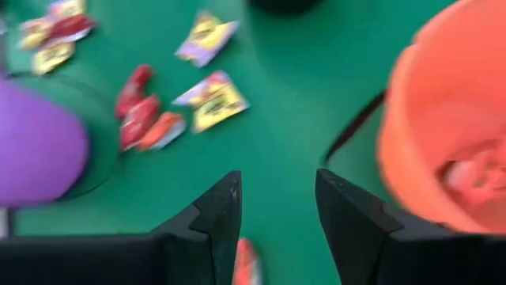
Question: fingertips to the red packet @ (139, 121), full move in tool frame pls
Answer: 16.7 cm left, 4.3 cm down and 24.6 cm forward.

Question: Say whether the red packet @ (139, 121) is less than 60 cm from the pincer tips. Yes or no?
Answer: Yes.

